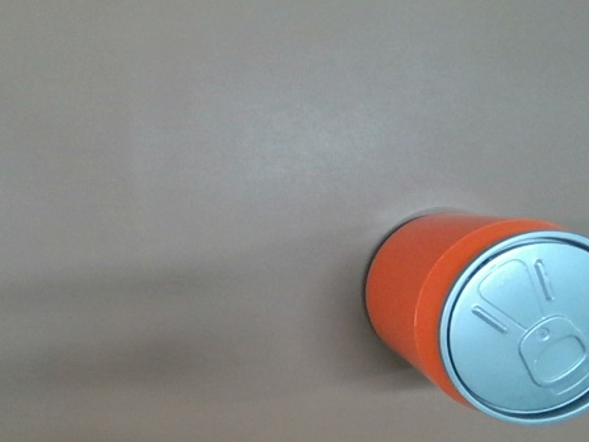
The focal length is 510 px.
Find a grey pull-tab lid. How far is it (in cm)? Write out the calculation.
Position in the image: (538, 321)
Opposite edges: (539, 233), (539, 421)
Span in pixels = 421 - 233 = 188 px
True span ≈ 16.2 cm
Distance from the camera = focal length · true span / span in pixels = 510 · 16.2 / 188 = 43.9 cm
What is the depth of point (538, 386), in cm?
42.8
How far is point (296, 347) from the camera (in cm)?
63.4
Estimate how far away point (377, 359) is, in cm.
63.5
